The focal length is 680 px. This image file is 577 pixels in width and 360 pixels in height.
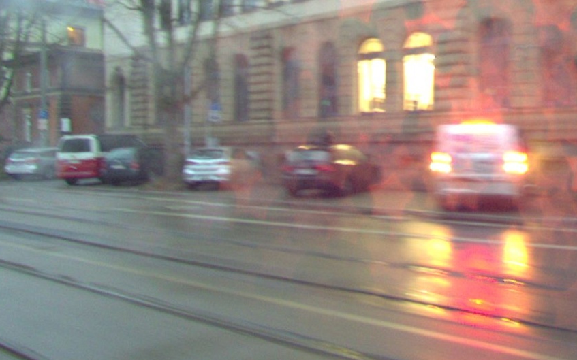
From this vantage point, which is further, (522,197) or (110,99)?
(110,99)

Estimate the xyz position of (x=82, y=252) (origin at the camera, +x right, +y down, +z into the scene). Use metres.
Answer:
(-3.13, 1.07, 11.27)

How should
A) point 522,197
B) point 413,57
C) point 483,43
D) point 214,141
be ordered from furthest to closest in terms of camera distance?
point 214,141 → point 413,57 → point 483,43 → point 522,197

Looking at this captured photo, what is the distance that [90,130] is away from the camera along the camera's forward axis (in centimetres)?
4751

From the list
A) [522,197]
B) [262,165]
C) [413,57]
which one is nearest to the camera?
[522,197]

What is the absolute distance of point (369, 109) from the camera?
2598 cm

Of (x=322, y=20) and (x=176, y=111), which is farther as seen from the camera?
(x=322, y=20)

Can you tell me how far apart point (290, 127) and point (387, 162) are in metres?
5.57

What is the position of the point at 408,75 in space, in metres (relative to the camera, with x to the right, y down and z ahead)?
(4.42, -3.71, 24.49)

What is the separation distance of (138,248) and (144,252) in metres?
0.53

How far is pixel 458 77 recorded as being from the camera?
72.0 feet

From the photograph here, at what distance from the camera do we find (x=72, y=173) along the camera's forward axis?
93.9 feet

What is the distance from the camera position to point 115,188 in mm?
27256

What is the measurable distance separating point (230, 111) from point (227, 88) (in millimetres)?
1057

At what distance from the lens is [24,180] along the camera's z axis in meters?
33.1

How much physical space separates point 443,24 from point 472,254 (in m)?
10.6

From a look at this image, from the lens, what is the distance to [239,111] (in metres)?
32.2

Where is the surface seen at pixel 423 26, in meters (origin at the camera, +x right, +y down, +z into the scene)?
(4.72, -5.24, 23.18)

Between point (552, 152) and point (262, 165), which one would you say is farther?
point (262, 165)

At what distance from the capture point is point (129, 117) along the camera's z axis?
39.8 metres

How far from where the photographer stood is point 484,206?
1418 centimetres

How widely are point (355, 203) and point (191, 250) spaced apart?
9.47 metres

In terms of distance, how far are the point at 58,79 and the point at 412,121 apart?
96.8 feet
